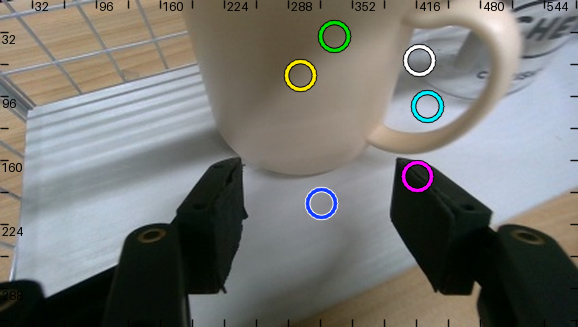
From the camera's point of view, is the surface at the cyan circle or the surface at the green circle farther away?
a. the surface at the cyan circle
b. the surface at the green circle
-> a.
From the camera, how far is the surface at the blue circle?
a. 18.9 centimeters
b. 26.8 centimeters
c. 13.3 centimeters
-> c.
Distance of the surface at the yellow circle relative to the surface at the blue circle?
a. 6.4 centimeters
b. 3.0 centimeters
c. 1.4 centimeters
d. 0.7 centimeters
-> a.
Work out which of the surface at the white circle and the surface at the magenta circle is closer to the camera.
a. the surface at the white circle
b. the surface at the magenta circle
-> b.
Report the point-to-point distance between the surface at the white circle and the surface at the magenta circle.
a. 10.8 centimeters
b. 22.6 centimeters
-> a.
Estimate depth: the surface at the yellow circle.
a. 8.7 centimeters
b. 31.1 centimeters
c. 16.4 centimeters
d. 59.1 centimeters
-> a.
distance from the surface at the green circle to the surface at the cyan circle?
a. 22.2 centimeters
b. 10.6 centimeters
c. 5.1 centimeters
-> b.
